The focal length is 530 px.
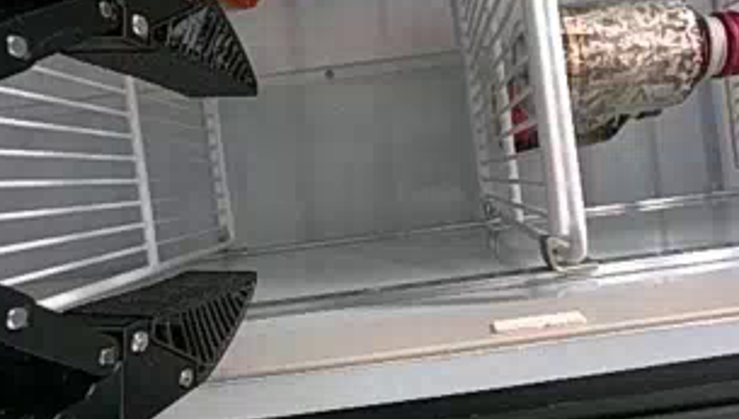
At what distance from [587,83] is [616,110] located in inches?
1.14

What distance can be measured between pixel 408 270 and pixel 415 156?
9.91 inches

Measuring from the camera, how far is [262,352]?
0.22 m

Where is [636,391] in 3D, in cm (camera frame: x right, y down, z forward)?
(6.6, 4.5, 12.6)

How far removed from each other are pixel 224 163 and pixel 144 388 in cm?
48.9

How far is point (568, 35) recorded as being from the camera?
0.869 feet

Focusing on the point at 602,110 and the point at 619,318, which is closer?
the point at 619,318

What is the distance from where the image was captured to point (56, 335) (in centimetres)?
10.7

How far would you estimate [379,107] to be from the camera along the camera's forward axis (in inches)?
22.66

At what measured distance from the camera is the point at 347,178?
58.4 cm

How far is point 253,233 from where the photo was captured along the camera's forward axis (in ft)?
1.95

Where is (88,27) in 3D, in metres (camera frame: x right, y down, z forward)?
(-0.061, -0.040, 0.120)

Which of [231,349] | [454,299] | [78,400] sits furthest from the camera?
[454,299]

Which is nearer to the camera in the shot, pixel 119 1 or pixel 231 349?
pixel 119 1

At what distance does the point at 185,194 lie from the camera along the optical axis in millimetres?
549

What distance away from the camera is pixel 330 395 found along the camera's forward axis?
0.572ft

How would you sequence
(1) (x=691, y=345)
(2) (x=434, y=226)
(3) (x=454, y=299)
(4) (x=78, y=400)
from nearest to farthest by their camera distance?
(4) (x=78, y=400), (1) (x=691, y=345), (3) (x=454, y=299), (2) (x=434, y=226)

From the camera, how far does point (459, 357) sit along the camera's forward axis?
0.18 metres

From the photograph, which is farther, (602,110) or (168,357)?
(602,110)

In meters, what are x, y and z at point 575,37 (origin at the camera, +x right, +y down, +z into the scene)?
(0.109, -0.092, 0.264)

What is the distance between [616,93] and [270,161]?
40.3 cm

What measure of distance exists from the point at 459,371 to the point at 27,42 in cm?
14.7

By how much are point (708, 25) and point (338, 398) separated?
10.72 inches
